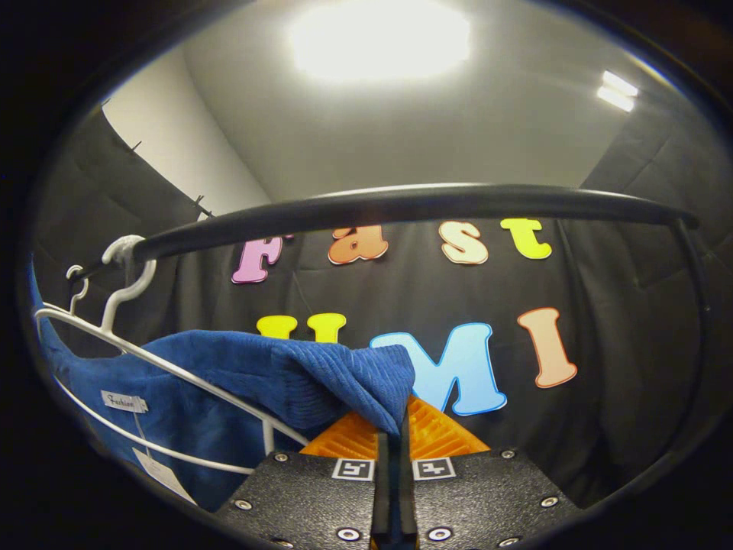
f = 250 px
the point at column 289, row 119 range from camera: 66.6 inches.
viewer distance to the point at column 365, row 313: 29.0 inches.
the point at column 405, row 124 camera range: 67.0 inches.
